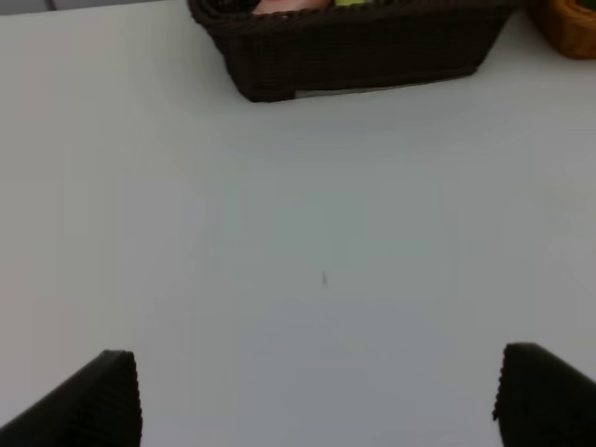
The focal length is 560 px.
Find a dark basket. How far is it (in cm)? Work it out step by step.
Pixel: (354, 56)
Endpoints: (219, 51), (489, 51)
Apparent size = 489 - 219 = 270 px
Physical size ≈ 24.4 cm
Distance = focal length * physical size / apparent size = 560 * 24.4 / 270 = 50.6 cm
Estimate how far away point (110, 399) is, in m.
0.105
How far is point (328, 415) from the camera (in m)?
0.359
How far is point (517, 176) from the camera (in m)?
0.477
